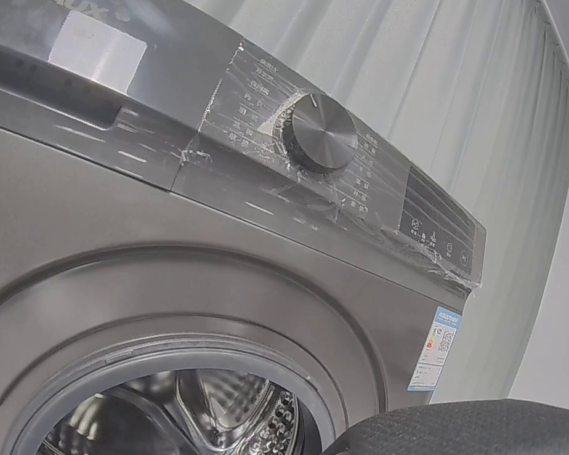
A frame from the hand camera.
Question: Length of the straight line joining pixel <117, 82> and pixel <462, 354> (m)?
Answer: Somewhere around 1.676m.

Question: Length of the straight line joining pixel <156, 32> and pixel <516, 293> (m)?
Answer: Somewhere around 2.096m.

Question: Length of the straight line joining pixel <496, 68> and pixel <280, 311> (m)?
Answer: Somewhere around 1.719m.

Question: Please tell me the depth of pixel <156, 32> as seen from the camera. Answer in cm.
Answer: Pixel <156, 32> sits about 19.0cm away.

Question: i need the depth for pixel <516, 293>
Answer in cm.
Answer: I'd estimate 158.7cm.

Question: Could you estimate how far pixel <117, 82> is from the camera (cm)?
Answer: Looks like 17.6cm.

